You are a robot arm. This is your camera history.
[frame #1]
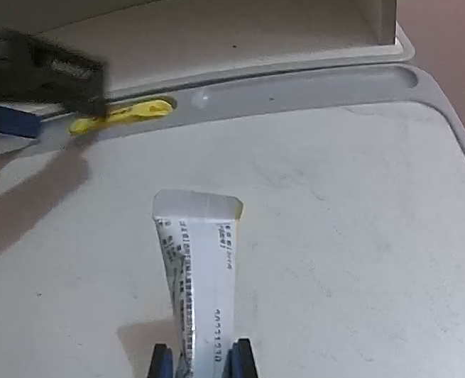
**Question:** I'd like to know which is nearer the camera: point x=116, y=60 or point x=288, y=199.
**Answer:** point x=288, y=199

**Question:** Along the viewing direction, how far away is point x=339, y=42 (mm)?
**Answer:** 310

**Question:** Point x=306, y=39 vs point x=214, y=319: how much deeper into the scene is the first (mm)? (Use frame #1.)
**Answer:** 187

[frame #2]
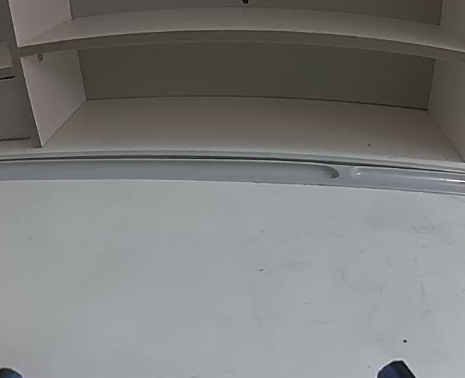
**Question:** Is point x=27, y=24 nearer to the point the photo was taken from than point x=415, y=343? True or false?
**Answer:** false

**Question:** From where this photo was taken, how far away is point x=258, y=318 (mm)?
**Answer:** 263

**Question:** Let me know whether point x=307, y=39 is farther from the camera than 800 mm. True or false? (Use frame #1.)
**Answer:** false

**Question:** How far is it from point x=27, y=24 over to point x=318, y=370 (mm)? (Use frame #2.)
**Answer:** 436

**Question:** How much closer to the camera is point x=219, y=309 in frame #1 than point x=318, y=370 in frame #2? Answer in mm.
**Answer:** 94

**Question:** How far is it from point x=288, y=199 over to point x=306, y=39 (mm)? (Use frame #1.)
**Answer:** 156

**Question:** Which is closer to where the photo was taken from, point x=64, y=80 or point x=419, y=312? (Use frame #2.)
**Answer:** point x=419, y=312

